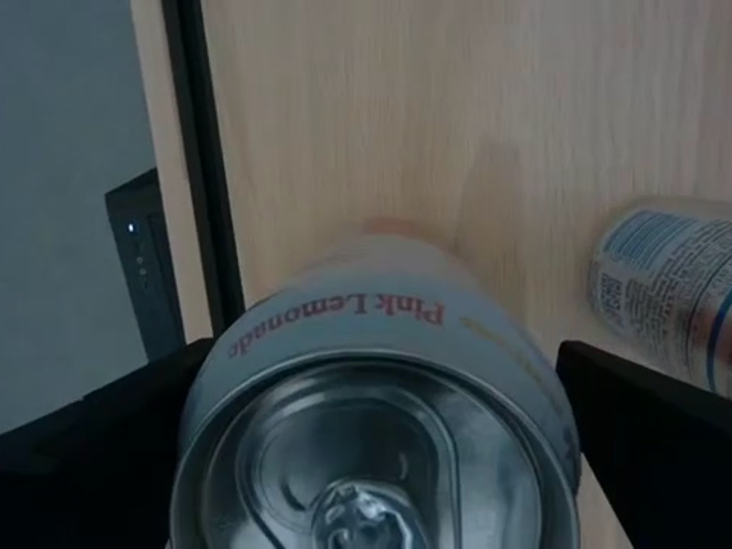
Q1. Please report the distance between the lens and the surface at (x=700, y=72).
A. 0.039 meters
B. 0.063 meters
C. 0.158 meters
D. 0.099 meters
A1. C

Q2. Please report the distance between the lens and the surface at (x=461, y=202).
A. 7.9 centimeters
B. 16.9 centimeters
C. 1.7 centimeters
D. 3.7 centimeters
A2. B

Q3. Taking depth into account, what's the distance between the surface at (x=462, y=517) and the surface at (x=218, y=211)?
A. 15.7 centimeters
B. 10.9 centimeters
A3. A

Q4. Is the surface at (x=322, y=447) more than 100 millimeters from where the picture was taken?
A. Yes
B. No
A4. B

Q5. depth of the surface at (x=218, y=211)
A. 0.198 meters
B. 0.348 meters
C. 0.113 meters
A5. A

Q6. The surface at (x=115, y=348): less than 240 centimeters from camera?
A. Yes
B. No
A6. A

